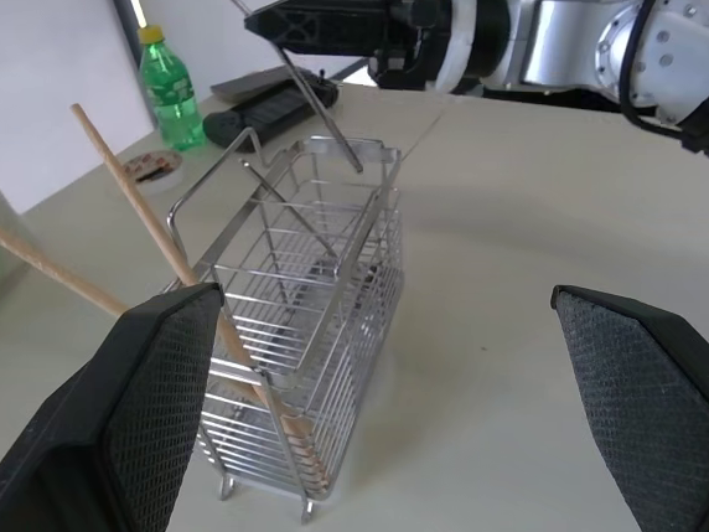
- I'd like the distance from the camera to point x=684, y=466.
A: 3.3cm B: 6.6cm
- B: 6.6cm
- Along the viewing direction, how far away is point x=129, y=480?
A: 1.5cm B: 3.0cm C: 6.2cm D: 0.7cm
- C: 6.2cm
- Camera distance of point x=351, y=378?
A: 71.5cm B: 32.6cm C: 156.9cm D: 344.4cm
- B: 32.6cm
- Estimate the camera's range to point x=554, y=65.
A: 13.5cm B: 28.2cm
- B: 28.2cm
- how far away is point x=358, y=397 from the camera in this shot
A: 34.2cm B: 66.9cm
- A: 34.2cm
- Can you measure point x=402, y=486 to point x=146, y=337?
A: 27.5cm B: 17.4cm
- A: 27.5cm
